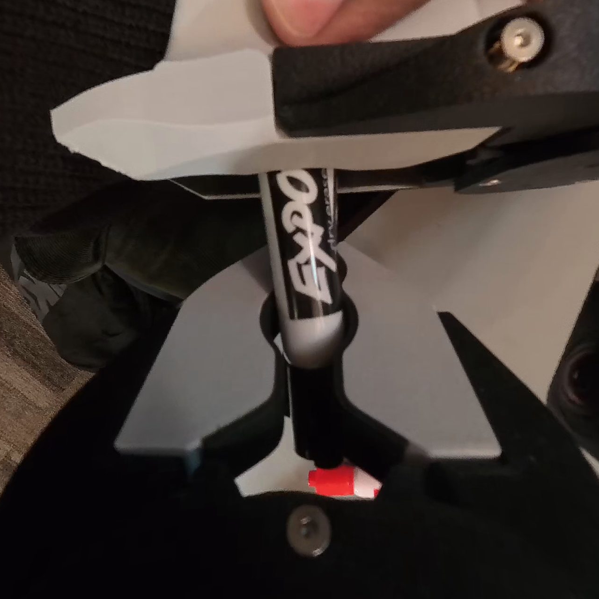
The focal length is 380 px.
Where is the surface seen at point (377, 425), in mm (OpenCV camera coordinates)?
(15, 22, 70)

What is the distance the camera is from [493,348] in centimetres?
20.4

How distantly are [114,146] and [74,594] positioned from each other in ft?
0.247

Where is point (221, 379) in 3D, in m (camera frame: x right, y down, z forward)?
(-0.016, 0.015, 0.079)

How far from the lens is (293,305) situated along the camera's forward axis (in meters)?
0.093

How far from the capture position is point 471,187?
0.106m

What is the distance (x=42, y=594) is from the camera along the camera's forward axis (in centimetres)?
4.8

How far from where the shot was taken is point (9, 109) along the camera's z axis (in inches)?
4.45

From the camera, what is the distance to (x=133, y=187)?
23.0 cm

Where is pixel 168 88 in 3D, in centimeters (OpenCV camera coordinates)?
(-2.5, -4.1, 6.9)

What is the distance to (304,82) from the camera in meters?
0.062

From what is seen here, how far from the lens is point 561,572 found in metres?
0.052

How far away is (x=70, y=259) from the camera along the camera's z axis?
286 millimetres
